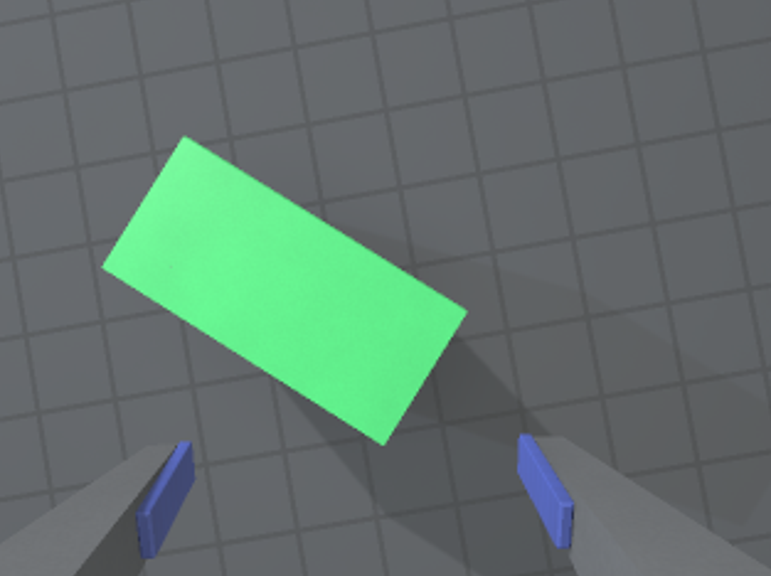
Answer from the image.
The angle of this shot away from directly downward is 3 degrees.
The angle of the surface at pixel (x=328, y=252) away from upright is 90 degrees.
